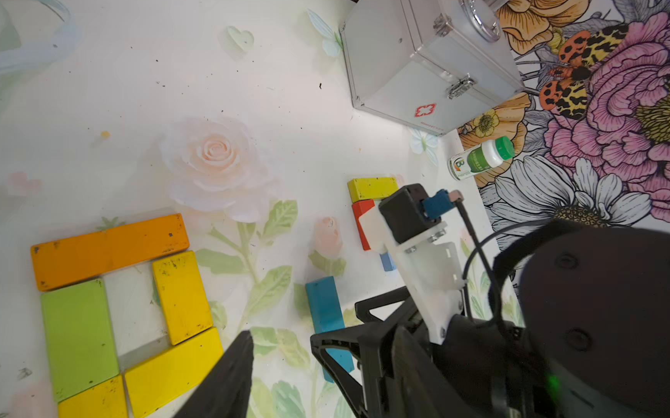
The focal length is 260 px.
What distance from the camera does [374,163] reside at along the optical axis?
405 mm

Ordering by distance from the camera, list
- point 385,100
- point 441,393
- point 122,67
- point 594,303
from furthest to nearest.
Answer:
point 385,100, point 122,67, point 594,303, point 441,393

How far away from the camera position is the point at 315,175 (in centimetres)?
32.8

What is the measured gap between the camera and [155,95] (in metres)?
0.240

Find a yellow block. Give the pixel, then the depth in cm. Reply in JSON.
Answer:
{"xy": [182, 295], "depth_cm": 19.9}

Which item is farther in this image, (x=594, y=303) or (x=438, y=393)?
(x=594, y=303)

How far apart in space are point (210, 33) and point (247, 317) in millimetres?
300

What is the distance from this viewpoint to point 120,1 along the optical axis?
24.3 cm

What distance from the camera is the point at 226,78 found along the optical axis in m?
0.291

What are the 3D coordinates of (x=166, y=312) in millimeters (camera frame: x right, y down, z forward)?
(-125, 72, 191)

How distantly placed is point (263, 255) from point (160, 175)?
11.5 cm

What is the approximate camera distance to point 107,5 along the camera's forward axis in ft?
0.771

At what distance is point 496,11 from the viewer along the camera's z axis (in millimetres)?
605

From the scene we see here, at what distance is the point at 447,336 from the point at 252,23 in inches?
15.72

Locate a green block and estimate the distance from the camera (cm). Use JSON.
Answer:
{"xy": [79, 338], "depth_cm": 16.1}

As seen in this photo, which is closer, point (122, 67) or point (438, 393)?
point (438, 393)

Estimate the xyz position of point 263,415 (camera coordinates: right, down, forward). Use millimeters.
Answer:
(-61, 164, 224)

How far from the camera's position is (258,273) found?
0.253 metres

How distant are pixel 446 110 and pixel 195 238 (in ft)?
1.446

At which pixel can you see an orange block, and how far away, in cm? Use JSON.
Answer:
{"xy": [108, 249], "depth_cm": 18.0}
